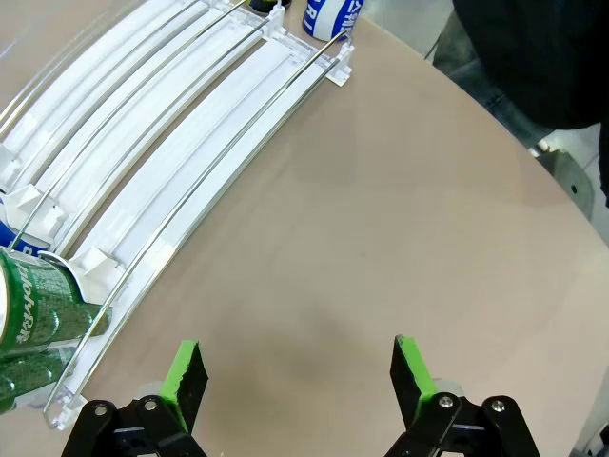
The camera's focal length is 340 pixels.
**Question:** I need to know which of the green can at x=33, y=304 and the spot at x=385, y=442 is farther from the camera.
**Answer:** The spot at x=385, y=442

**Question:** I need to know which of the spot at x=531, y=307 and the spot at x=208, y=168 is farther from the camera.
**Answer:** The spot at x=531, y=307

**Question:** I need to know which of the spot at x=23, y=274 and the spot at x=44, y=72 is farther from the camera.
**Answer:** The spot at x=44, y=72

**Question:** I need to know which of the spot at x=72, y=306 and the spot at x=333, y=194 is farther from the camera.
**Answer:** The spot at x=333, y=194

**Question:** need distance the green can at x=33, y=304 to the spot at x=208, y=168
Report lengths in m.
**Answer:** 0.163m

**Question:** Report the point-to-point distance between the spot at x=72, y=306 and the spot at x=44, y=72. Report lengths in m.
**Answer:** 0.267m

